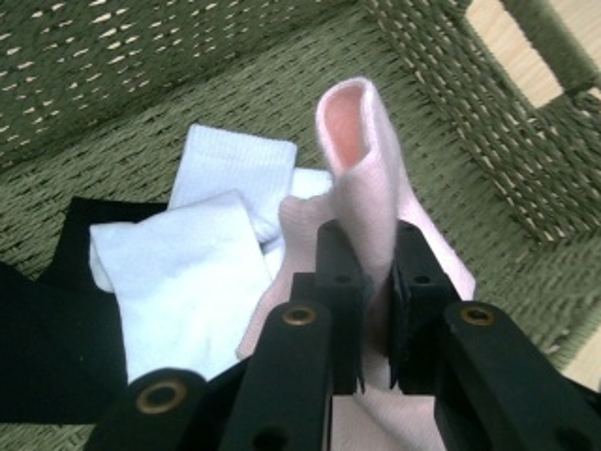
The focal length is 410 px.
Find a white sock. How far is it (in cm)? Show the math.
Location: (184, 265)
Opposite edges: (121, 309), (265, 272)
Size in the image = √((265 - 121)² + (309 - 272)²) = 149 px
Physical size ≈ 7.8 cm
Depth = focal length · physical size / size in the image = 410 · 7.8 / 149 = 21.5 cm
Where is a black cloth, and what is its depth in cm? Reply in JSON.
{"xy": [27, 350], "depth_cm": 20.3}
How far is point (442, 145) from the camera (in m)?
0.32
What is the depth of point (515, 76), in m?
0.37
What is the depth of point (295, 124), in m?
0.29
